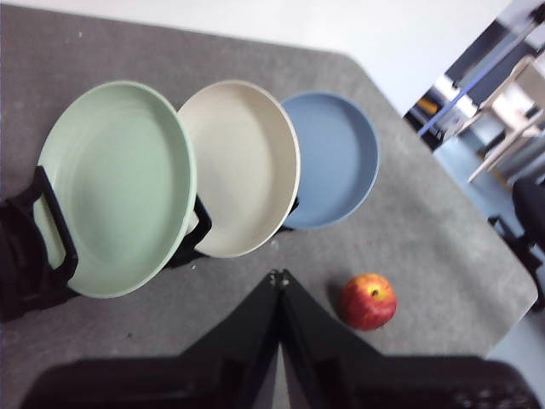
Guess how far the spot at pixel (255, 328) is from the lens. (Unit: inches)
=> Roughly 3.6 inches from the viewpoint.
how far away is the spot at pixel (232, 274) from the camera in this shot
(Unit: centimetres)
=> Estimated at 48.6 centimetres.
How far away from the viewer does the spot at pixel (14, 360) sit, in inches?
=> Maybe 13.2 inches.
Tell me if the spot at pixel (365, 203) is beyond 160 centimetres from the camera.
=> nope
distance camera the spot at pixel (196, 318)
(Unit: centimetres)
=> Looks like 42.9 centimetres.
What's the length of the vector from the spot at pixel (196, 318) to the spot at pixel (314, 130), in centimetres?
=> They're about 29.3 centimetres apart.
